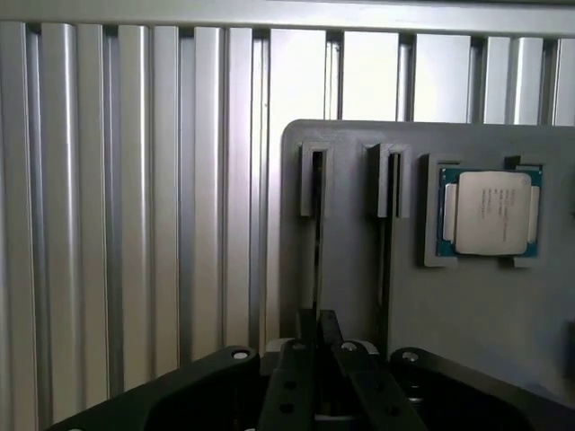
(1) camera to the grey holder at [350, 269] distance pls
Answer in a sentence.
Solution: From the viewpoint of this photo, the grey holder at [350, 269] is 19.0 centimeters away.
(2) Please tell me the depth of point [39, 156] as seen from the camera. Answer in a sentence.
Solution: The depth of point [39, 156] is 19.1 centimeters.
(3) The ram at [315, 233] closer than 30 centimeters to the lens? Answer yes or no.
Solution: Yes
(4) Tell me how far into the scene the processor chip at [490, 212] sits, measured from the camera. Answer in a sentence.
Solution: Relative to the camera, the processor chip at [490, 212] sits at a depth of 17.6 centimeters.
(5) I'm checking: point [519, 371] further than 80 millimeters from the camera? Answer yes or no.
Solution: Yes
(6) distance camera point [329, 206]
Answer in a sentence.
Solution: Point [329, 206] lies at roughly 18.7 centimeters from the camera.
